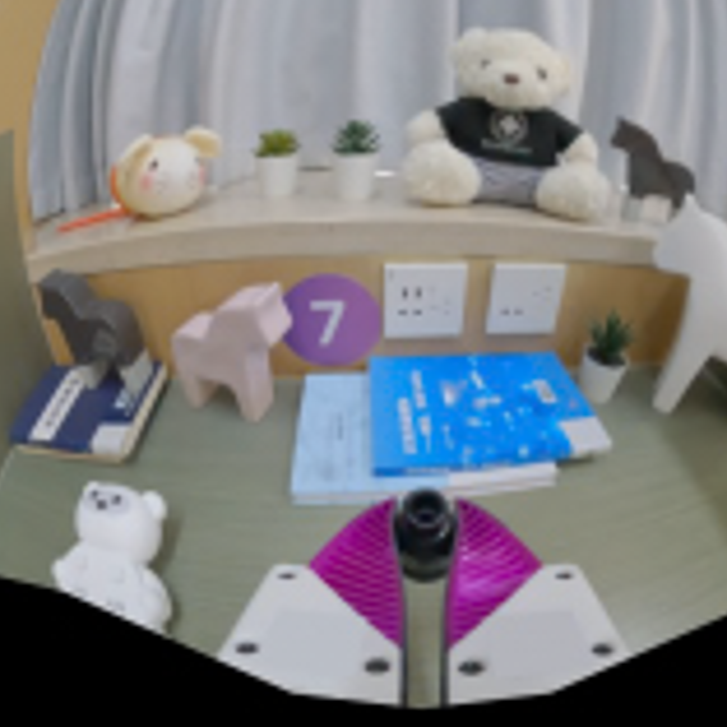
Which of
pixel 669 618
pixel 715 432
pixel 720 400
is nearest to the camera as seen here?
pixel 669 618

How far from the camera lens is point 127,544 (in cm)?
25.2

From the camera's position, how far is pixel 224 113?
0.609 metres

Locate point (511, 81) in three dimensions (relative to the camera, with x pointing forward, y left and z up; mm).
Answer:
(339, -150, 307)

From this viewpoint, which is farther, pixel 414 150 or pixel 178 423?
pixel 178 423

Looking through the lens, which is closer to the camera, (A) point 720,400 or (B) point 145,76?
(A) point 720,400

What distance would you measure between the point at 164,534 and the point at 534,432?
0.371 metres

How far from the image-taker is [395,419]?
40.0 centimetres

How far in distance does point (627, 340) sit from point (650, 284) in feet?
0.321

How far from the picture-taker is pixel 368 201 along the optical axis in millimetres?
458

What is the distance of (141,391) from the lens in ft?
1.430

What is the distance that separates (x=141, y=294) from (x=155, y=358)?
91 millimetres

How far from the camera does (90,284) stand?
42.7cm

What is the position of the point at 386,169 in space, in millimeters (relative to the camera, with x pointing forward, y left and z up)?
(732, -36, 381)

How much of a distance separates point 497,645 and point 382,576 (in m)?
0.039

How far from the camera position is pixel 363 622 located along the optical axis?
8.0 centimetres

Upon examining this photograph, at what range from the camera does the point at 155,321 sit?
18.03 inches

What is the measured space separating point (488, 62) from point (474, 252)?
234 mm

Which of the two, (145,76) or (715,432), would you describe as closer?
(715,432)

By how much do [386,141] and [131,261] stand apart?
527 millimetres

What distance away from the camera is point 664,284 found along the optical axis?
16.46 inches

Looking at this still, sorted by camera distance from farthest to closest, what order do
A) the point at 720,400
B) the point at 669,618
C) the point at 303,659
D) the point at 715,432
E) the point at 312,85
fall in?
the point at 312,85, the point at 720,400, the point at 715,432, the point at 669,618, the point at 303,659

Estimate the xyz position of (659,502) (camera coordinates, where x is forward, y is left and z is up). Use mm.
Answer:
(304, -286, -145)
